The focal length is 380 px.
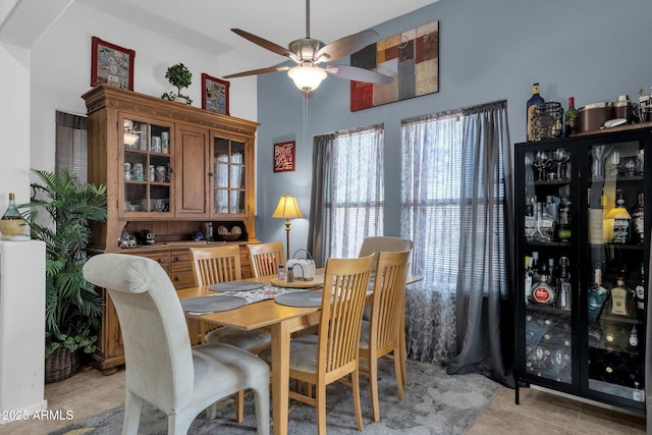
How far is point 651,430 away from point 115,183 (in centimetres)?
388

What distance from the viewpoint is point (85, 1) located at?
3240 mm

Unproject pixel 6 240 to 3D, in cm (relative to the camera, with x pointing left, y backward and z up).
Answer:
(196, -236, -14)

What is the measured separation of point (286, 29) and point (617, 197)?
10.1 feet

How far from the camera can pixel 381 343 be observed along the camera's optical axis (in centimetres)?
240

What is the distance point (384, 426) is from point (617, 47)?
279 centimetres

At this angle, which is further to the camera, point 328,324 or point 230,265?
point 230,265

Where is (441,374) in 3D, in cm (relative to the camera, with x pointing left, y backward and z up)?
(-90, -300, -122)

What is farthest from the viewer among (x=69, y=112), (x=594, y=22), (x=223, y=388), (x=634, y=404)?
(x=69, y=112)

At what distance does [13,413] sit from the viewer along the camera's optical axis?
231cm

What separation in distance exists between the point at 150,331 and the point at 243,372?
48 cm

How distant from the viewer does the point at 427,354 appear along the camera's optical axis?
3256 millimetres

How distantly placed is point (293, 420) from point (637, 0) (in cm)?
336

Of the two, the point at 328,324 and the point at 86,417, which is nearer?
the point at 328,324

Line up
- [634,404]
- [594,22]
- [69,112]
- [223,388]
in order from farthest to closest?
[69,112] → [594,22] → [634,404] → [223,388]

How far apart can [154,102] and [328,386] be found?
2.74 meters

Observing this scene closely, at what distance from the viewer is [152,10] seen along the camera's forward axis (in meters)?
3.39

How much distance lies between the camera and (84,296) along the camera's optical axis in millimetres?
2945

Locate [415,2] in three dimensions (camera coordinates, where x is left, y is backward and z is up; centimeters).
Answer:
(-76, -328, 183)

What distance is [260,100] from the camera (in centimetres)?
469

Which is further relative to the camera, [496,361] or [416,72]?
[416,72]

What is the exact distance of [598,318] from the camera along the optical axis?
235cm

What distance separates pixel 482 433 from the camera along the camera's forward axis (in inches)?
85.3
